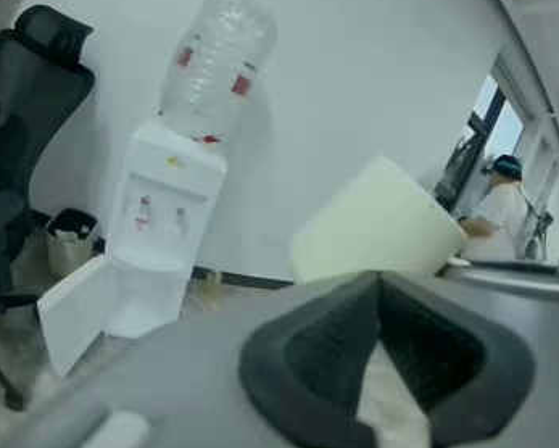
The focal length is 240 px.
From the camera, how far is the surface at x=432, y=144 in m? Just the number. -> 1.49
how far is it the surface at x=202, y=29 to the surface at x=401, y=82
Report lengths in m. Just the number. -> 1.20
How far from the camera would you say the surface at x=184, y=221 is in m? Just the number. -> 0.83
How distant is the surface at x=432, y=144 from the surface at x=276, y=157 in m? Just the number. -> 1.19
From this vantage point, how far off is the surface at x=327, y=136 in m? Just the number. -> 1.26
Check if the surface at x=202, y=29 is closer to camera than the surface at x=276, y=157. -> yes
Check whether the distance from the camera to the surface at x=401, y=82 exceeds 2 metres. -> no
